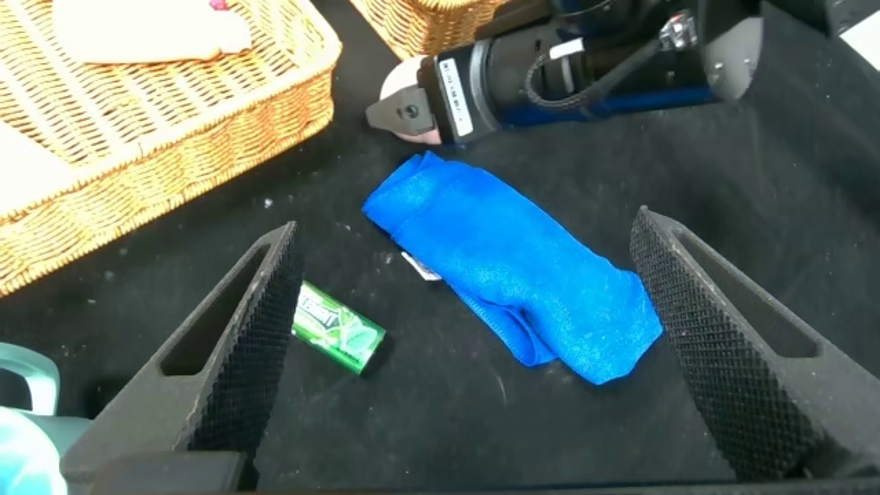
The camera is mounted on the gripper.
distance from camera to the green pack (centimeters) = 26.6
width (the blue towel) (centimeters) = 8.2
